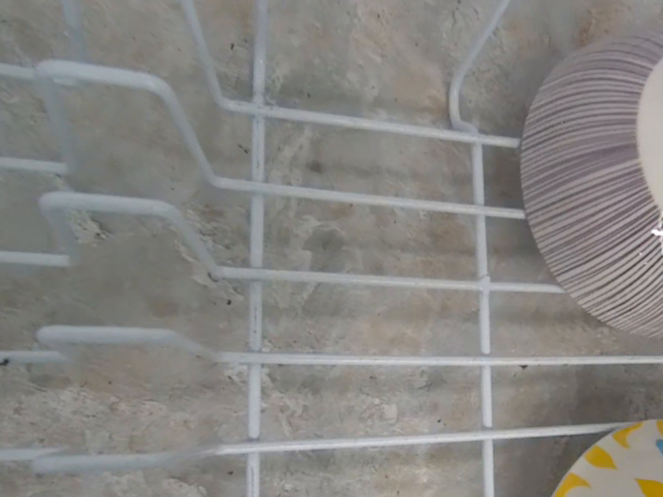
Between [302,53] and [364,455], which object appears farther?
[302,53]

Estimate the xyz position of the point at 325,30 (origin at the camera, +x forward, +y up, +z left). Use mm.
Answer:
(254, 75, -1)

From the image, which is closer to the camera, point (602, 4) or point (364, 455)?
point (364, 455)

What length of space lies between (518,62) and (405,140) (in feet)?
0.203

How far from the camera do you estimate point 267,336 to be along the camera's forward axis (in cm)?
22.8

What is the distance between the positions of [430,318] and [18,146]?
146 millimetres

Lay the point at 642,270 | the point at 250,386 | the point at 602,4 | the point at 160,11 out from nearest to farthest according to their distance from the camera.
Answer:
the point at 642,270 → the point at 250,386 → the point at 160,11 → the point at 602,4

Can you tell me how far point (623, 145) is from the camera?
192 millimetres

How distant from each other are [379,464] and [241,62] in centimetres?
14.5

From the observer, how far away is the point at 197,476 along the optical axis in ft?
0.708

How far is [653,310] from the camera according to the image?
0.665ft

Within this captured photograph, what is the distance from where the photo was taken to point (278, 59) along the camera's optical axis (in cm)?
24.8

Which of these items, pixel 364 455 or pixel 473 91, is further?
pixel 473 91

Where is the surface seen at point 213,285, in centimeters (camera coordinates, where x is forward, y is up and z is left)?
(22.9, -1.4, 3.9)

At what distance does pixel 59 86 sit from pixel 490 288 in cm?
15.7

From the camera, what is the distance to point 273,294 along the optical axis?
0.232 m

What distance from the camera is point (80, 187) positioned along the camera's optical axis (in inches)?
8.96

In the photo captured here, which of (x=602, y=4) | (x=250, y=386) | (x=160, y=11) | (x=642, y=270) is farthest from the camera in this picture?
(x=602, y=4)

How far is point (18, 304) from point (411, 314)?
0.129 m

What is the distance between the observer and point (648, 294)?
0.655 ft

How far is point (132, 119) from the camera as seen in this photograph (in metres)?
0.234

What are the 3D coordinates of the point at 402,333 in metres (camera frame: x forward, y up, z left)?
(0.237, -0.031, -0.028)

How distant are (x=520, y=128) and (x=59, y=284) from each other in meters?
0.180
